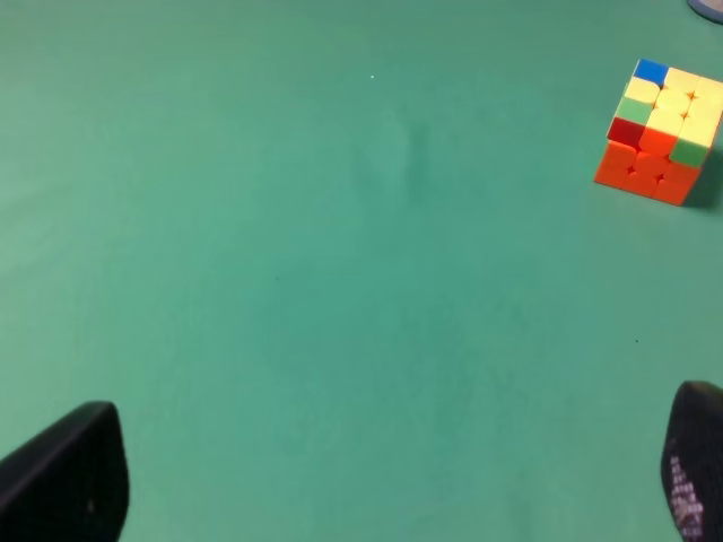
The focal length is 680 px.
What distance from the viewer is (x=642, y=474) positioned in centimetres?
35.2

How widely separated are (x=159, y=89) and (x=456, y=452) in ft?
1.021

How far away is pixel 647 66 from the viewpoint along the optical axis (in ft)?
1.287

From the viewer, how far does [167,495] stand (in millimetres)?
354

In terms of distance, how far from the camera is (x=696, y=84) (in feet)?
1.267

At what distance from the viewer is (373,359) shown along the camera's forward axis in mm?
385

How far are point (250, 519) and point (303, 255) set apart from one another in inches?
6.00

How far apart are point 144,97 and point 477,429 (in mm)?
311

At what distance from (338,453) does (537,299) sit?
143mm

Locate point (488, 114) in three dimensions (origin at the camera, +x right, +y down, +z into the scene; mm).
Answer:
(80, -106, 453)

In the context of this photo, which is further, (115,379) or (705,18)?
(705,18)

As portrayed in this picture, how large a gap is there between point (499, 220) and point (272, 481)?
201 millimetres

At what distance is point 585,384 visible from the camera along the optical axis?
0.374m

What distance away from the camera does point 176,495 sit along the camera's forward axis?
13.94 inches

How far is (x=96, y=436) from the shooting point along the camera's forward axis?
9.7 centimetres

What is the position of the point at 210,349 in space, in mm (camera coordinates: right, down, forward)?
(-89, 43, 391)

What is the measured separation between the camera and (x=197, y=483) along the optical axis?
0.357 m

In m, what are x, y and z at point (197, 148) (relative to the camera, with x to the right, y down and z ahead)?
(-0.112, -0.083, 0.452)

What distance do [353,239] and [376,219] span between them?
20mm

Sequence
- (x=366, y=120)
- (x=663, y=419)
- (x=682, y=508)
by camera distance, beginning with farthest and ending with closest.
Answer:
(x=366, y=120), (x=663, y=419), (x=682, y=508)

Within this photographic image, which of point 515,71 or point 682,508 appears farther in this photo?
point 515,71

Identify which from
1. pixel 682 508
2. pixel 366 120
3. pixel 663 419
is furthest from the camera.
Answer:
pixel 366 120
